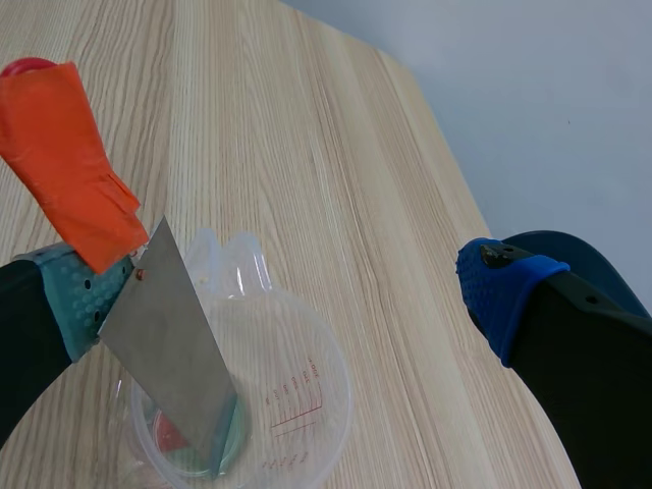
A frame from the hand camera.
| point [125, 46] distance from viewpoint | 14.0 in |
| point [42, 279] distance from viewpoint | 3.1 in |
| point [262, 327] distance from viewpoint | 10.8 in |
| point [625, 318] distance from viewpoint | 2.6 in |
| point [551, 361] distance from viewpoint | 3.2 in |
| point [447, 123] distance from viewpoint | 28.2 in |
